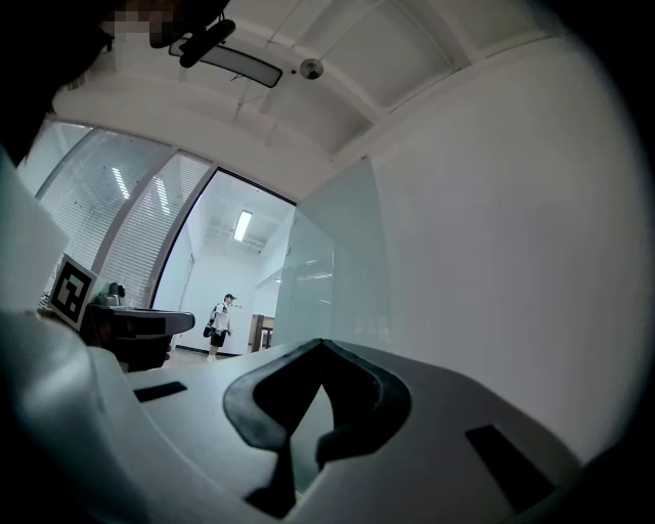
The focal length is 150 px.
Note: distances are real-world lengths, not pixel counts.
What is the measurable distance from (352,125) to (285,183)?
4.756 ft

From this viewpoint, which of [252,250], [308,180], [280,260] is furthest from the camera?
[252,250]

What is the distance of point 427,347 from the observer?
1.537 feet

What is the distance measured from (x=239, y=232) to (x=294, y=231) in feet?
7.80

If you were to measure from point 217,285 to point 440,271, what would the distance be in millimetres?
4740

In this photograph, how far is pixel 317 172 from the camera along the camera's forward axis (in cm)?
195.8

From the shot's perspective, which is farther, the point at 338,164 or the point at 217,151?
the point at 338,164

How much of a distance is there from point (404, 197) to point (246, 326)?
4755 mm

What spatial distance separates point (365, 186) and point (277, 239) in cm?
304.7

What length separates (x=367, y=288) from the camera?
710mm

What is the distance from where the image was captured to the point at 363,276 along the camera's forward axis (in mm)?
745

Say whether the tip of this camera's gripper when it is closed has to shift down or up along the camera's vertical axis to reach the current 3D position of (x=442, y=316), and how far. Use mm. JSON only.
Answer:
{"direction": "down", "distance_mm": 141}

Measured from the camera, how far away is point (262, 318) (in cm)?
326.0

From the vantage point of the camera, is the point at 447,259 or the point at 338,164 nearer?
the point at 447,259

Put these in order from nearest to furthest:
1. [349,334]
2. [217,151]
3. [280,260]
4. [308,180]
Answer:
[349,334], [217,151], [308,180], [280,260]

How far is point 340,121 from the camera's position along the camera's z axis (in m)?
1.75

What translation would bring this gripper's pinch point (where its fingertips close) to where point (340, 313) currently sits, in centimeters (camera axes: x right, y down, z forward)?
(8.0, 20.9, 66.8)

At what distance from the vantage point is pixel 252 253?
456.2 centimetres

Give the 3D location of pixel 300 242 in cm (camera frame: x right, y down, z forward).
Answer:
(-21.9, -18.0, 128.4)

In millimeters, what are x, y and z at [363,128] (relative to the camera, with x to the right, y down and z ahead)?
(557, -2002, 1821)

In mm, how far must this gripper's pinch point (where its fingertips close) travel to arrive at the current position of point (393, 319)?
588

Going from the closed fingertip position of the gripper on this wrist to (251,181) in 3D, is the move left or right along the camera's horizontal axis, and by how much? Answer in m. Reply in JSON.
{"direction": "left", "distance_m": 0.723}

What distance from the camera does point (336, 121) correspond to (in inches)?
69.09

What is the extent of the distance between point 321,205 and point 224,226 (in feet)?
12.21

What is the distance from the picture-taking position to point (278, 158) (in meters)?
1.58

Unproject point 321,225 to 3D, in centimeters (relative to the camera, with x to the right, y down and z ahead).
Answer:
(-3.3, -28.3, 113.4)

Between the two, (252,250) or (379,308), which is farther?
(252,250)
